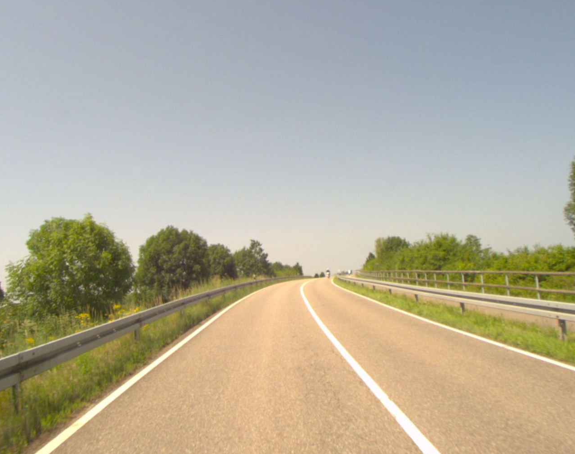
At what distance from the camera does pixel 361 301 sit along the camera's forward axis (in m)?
21.7

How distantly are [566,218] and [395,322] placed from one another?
796 centimetres

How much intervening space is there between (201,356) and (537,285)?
12409 millimetres

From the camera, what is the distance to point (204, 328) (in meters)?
11.5

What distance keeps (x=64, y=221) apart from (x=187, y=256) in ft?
48.3

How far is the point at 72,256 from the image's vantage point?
1414 centimetres

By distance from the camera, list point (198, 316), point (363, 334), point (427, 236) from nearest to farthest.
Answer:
point (363, 334) → point (198, 316) → point (427, 236)

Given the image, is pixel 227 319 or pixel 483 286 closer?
pixel 227 319

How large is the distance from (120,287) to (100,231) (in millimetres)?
2359

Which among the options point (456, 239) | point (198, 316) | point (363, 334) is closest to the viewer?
point (363, 334)

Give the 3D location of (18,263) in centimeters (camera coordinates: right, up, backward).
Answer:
(-971, -130, -1408)

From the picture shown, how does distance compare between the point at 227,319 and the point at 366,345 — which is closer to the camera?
the point at 366,345

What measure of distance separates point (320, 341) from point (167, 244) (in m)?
22.4

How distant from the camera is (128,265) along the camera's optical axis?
16750 millimetres

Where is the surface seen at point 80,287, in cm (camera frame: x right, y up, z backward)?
(-761, -222, -1438)

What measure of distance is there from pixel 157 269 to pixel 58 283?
15.4 metres

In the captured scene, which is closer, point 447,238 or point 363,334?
point 363,334

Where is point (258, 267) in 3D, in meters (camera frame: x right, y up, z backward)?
(-4.32, -5.75, -57.00)

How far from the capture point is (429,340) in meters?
9.85

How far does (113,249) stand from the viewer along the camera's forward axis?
15.7m

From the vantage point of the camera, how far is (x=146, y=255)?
99.7 feet

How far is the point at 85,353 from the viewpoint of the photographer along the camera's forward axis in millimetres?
5625

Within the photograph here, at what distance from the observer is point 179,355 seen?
7.90 m
